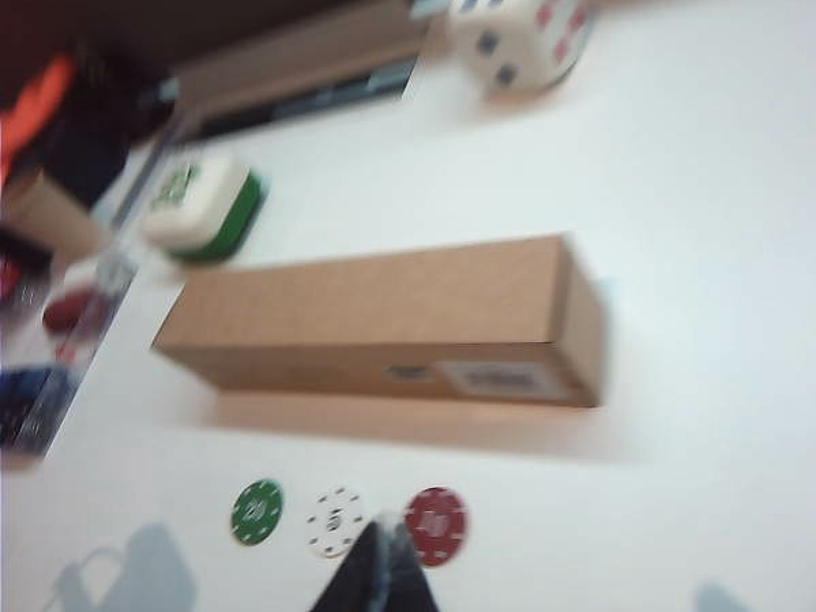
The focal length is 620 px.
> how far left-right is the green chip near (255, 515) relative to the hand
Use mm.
left: 112
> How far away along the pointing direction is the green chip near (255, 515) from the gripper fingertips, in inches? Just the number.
7.4
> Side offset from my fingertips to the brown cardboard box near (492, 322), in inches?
right: 1.1
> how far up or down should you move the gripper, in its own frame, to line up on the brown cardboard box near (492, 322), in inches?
down: 3.6
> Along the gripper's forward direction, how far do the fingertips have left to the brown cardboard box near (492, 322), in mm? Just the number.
185
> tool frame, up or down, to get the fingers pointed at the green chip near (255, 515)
down
